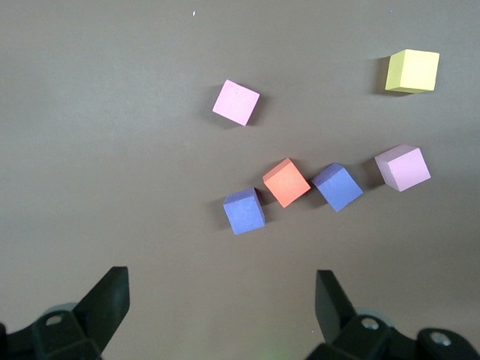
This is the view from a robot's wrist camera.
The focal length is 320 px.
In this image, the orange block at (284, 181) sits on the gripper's right.
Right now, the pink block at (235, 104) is 42.1 cm from the gripper tips.
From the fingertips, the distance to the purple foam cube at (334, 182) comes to 44.3 cm.
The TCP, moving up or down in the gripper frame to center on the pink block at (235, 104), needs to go 13.4 cm up.
